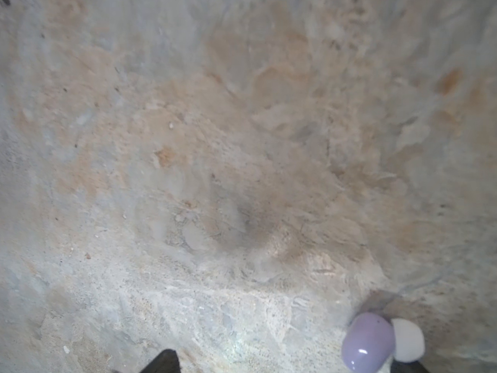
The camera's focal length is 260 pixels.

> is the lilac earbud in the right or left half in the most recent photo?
right
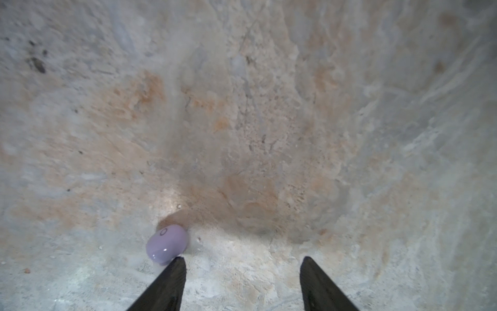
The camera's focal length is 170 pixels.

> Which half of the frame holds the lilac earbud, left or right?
left
